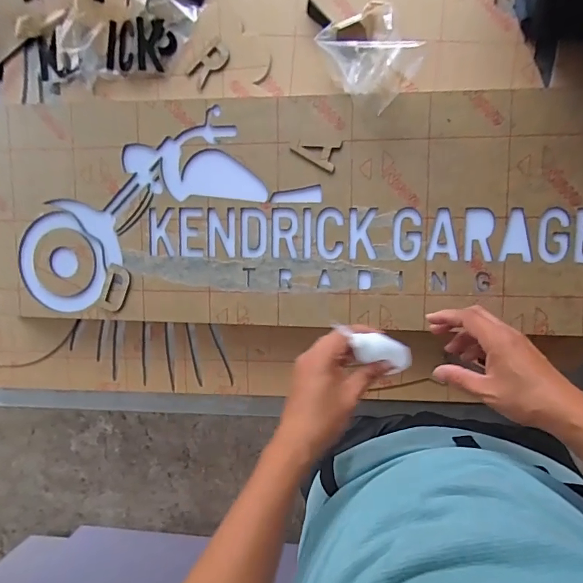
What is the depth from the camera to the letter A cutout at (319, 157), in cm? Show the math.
Edges: (289, 147), (342, 145)
Physical size across the line of sight ≈ 7.1 cm
Apparent size = √((342 − 289)² + (147 − 145)²) = 53 px
Focal length ≈ 440 px
Depth = focal length × physical size / apparent size = 440 × 7.1 / 53 = 58.9 cm
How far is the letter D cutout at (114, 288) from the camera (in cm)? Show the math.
Edges: (121, 265), (110, 312)
Physical size across the line of sight ≈ 6.9 cm
Apparent size = √((121 − 110)² + (312 − 265)²) = 48 px
Depth = focal length × physical size / apparent size = 440 × 6.9 / 48 = 63.2 cm
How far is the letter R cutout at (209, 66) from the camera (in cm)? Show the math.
Edges: (222, 42), (188, 76)
Physical size across the line of sight ≈ 6.9 cm
Apparent size = √((222 − 188)² + (76 − 42)²) = 48 px
Depth = focal length × physical size / apparent size = 440 × 6.9 / 48 = 63.2 cm
